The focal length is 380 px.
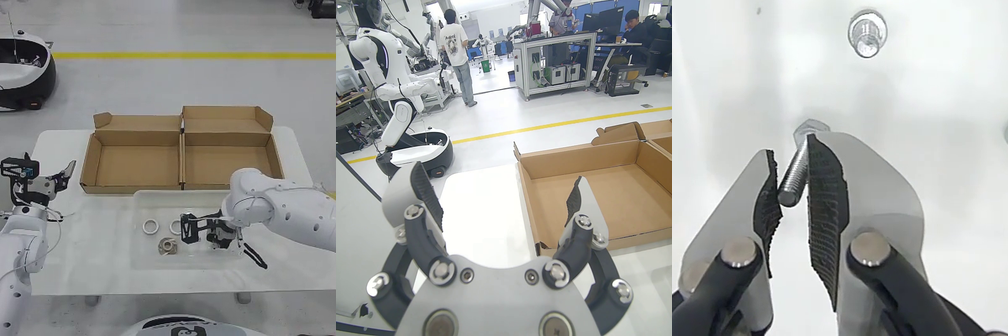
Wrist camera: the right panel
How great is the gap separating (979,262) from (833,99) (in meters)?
0.106

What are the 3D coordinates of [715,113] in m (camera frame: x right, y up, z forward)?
(-0.050, 0.021, 0.147)

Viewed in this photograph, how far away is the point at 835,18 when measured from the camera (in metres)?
0.124

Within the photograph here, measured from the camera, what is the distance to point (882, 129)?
0.477 ft

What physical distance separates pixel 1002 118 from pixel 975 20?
0.124ft

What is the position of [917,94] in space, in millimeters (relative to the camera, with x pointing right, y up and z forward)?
(26, 26, 136)

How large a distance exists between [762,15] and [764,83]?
24mm

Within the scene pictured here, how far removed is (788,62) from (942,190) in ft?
0.266

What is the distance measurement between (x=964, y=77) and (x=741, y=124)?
0.086 meters

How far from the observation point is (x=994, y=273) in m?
0.184

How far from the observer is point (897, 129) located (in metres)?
0.145

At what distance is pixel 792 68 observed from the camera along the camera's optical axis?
13.5cm

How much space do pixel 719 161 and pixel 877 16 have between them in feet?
0.287

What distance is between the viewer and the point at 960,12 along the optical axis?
0.393 ft

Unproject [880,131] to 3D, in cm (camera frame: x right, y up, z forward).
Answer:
(1.4, 1.4, 14.6)

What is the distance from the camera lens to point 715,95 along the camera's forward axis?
143 millimetres

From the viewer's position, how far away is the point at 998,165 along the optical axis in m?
0.150

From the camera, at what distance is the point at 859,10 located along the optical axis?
0.122 metres
